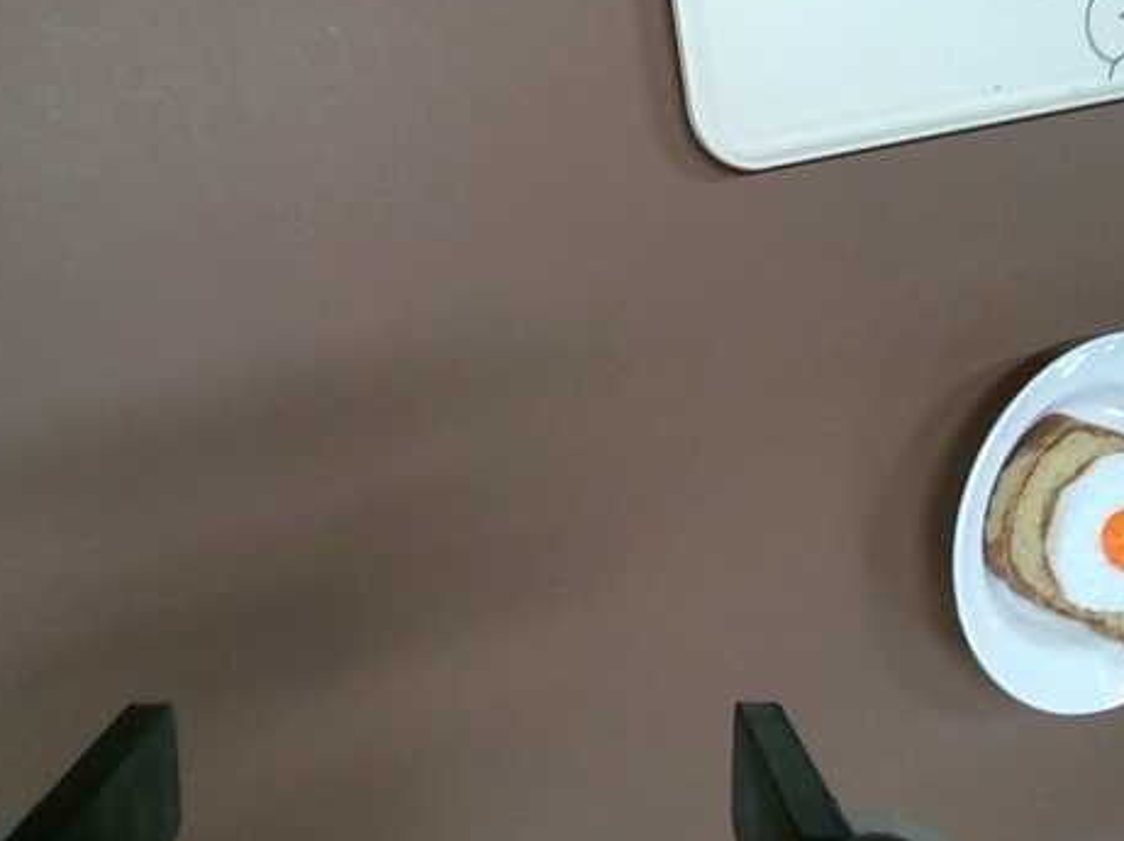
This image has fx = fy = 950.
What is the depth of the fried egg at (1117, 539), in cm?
54.2
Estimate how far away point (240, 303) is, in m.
0.398
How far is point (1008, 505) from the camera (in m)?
0.515
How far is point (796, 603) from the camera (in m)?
0.506
